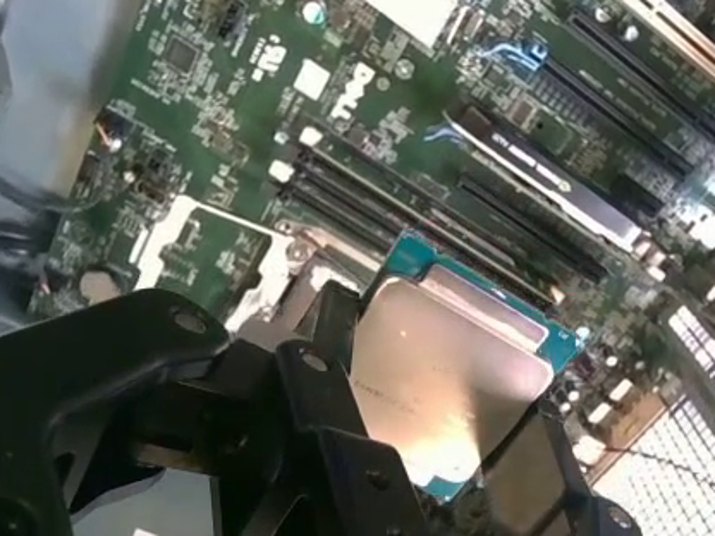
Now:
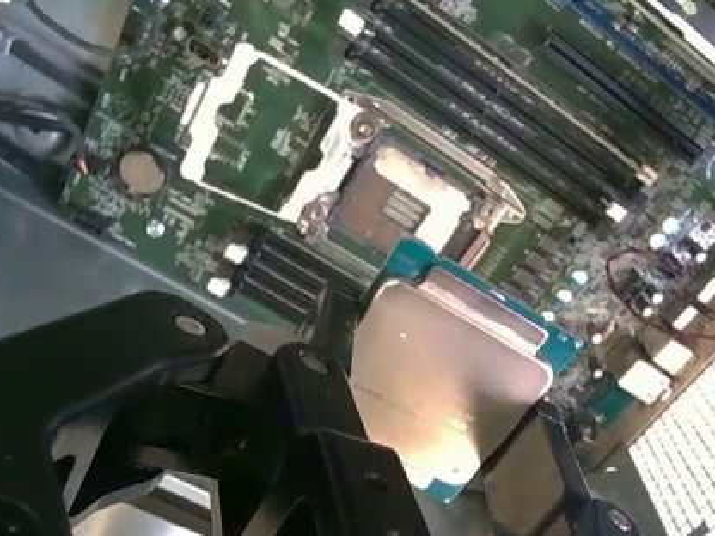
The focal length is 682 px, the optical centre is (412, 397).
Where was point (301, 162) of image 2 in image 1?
[244, 279]
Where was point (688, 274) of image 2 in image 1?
[602, 372]
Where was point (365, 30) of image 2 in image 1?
[295, 173]
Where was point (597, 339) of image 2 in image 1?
hidden
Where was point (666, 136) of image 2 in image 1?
[571, 260]
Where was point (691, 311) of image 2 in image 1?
[605, 407]
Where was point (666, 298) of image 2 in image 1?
[582, 393]
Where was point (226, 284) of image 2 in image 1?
hidden
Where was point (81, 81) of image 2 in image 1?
[45, 208]
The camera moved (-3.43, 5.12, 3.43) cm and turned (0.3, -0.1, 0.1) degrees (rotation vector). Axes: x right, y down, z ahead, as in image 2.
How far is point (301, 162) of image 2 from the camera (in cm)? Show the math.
In image 1: (244, 279)
Lens distortion: small
Corrected for the turn = (244, 279) rotated by (-0.3, 0.1, -0.1) degrees = (245, 283)
Disparity in y = 283 - 162 = 121 px
Pixels from centre = 283 - 397 = -114 px
Depth = (focal length * move down - pixels from centre * move ahead) / disparity = (682 * 5.12 - (-114) * 3.43) / 121 = (3491.84 - (-391.02)) / 121 = 3882.86 / 121 = 32.1 cm
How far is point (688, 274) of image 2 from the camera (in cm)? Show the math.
In image 1: (602, 372)
Lens distortion: small
Corrected for the turn = (602, 372) rotated by (-0.3, 0.1, -0.1) degrees = (603, 375)
Disparity in y = 375 - 274 = 101 px
Pixels from centre = 375 - 397 = -22 px
Depth = (focal length * move down - pixels from centre * move ahead) / disparity = (682 * 5.12 - (-22) * 3.43) / 101 = (3491.84 - (-75.46)) / 101 = 3567.3 / 101 = 35.3 cm
